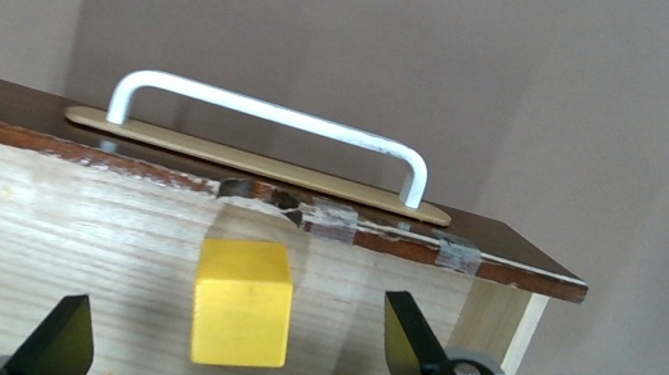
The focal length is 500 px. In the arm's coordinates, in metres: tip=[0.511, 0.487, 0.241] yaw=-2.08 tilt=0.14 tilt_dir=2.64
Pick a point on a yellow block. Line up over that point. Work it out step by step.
Yellow block: at (241, 317)
Spot straight below the gripper: (247, 204)
Error right in the image ~ -0.004 m
Error up in the image ~ -0.058 m
Image right, in the arm's axes = (cos(yaw), sin(yaw)) = (cos(-2.08), sin(-2.08)) = (-0.487, -0.873)
Image up, in the arm's axes = (-sin(yaw), cos(yaw)) = (0.873, -0.487)
Move = error right * image right + error up * image up = -0.004 * (-0.487, -0.873) + (-0.058) * (0.873, -0.487) = (-0.049, 0.032) m
Goal = tip + move = (0.511, 0.487) + (-0.049, 0.032) = (0.462, 0.519) m
Distance to move = sqrt((-0.049)**2 + 0.032**2) = 0.059 m
Lined up before the move (within 0.02 m)? 0.059 >= 0.02, so no
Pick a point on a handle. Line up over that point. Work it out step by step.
Handle: at (158, 80)
Spot straight below the gripper: (247, 204)
Error right in the image ~ -0.042 m
Error up in the image ~ 0.058 m
Image right, in the arm's axes = (cos(yaw), sin(yaw)) = (cos(-2.08), sin(-2.08)) = (-0.487, -0.873)
Image up, in the arm's axes = (-sin(yaw), cos(yaw)) = (0.873, -0.487)
Move = error right * image right + error up * image up = -0.042 * (-0.487, -0.873) + 0.058 * (0.873, -0.487) = (0.071, 0.008) m
Goal = tip + move = (0.511, 0.487) + (0.071, 0.008) = (0.582, 0.495) m
Distance to move = sqrt(0.071**2 + 0.008**2) = 0.071 m
Lined up before the move (within 0.02 m)? 0.071 >= 0.02, so no
